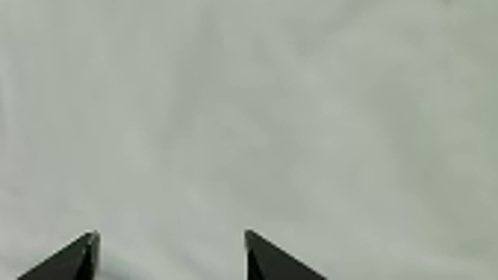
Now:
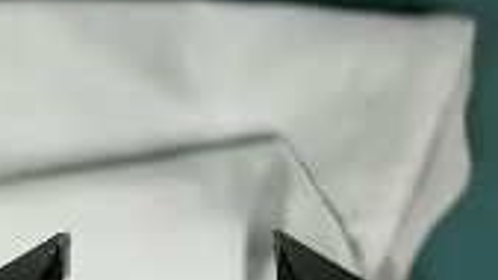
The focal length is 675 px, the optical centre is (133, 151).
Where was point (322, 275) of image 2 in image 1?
on the gripper
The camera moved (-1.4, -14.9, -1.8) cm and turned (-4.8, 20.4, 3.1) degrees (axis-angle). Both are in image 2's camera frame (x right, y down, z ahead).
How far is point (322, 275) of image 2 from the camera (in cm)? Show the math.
Match in image 1: it moves with the camera, so can't triangulate
Depth by eye ~ 13.6 cm
